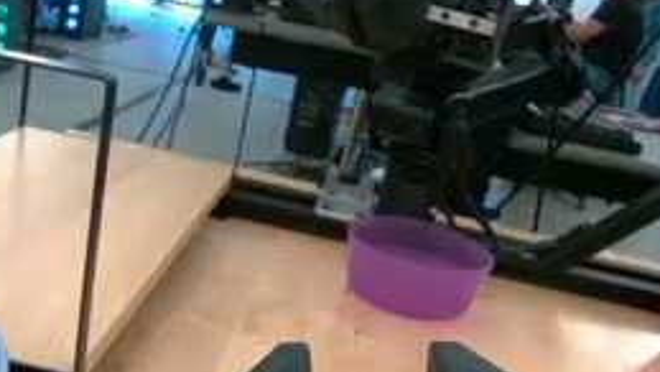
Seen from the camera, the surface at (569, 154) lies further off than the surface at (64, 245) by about 58.7 cm.
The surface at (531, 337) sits 63.4 cm from the camera.
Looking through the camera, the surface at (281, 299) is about 60.2 cm away.
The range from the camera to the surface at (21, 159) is 66.2 cm.
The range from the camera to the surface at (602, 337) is 66.5 cm.
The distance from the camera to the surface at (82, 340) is 36.1 cm.
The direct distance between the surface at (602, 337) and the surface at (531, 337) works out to 7.2 cm.
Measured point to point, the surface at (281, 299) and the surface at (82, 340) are 25.3 cm apart.
